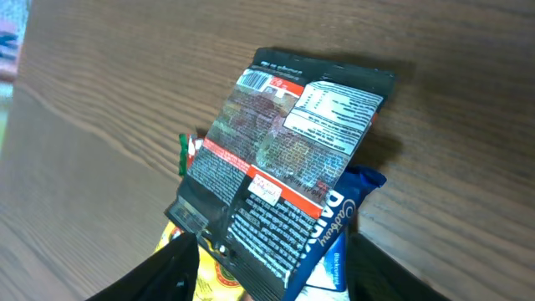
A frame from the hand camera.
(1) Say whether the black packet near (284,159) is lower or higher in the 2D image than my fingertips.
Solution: The black packet near (284,159) is higher in the 2D image.
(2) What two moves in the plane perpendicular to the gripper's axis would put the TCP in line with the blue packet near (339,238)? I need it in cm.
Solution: To line the gripper up with the blue packet near (339,238) in its own frame, it should move 4.6 cm right and 5.4 cm down.
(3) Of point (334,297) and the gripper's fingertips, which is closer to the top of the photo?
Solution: The gripper's fingertips are closer to the top edge than point (334,297).
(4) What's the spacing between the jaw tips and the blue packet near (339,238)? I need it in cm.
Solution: 9.3 cm in a straight line.
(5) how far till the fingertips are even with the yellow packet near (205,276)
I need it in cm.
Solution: 6.7 cm or so.
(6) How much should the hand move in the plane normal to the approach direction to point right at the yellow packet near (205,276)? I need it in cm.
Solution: It's 4.6 cm left and 9.8 cm down in the gripper's frame.
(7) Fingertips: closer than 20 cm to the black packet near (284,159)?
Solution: Yes.
